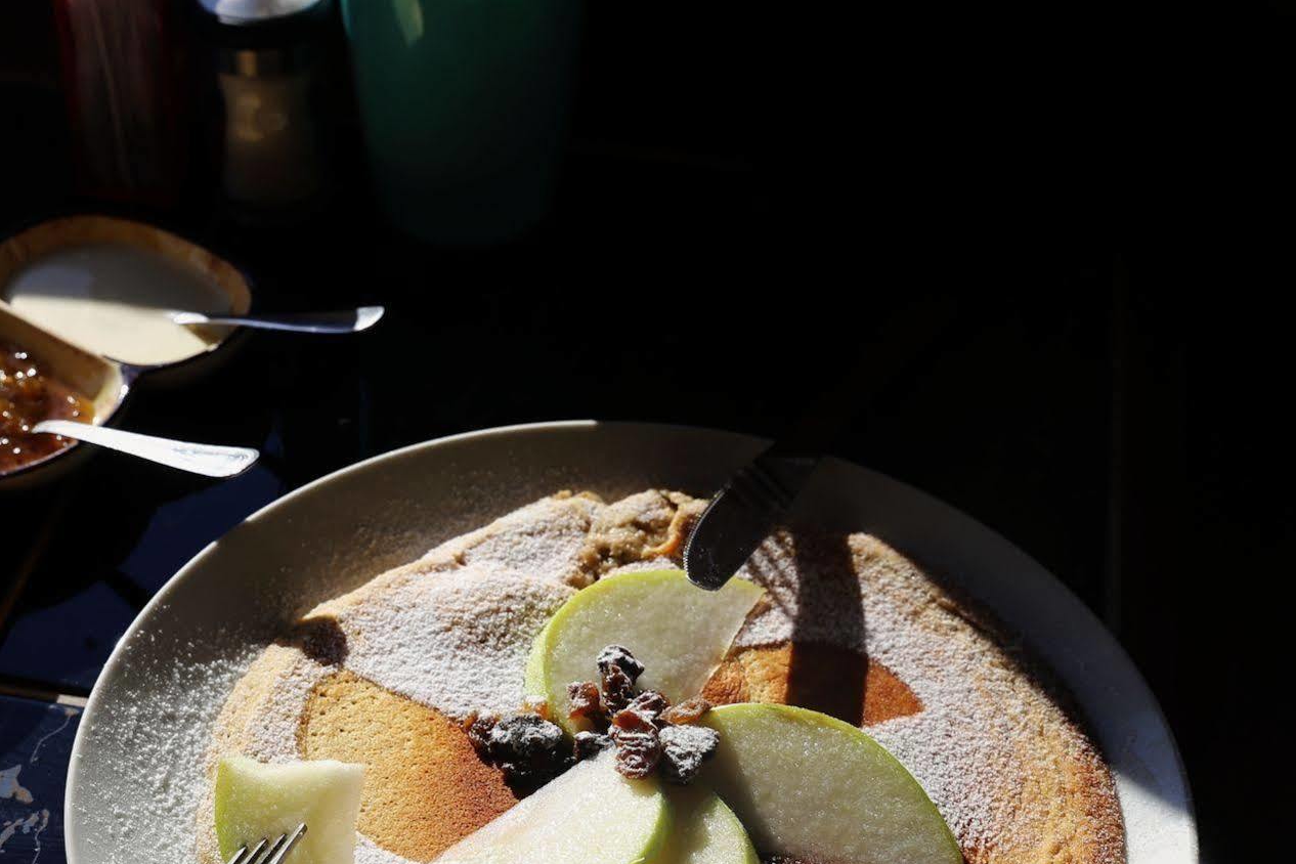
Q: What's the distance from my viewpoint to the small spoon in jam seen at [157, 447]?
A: 70.5 cm.
